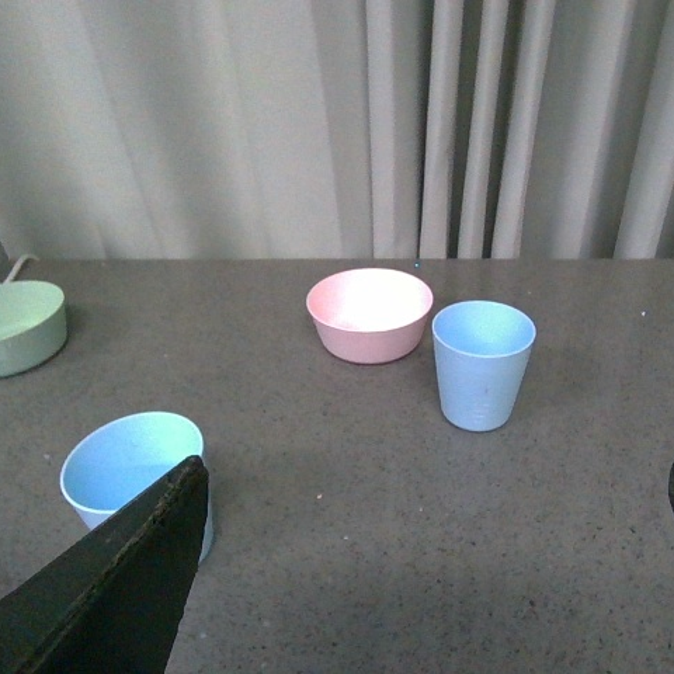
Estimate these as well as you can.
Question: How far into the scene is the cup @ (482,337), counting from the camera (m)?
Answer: approx. 0.46 meters

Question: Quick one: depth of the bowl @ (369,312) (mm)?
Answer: approx. 591 millimeters

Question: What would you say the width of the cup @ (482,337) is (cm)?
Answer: approx. 6 centimeters

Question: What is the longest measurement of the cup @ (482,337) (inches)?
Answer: approx. 4 inches

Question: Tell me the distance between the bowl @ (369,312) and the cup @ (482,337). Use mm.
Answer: approx. 166 millimeters

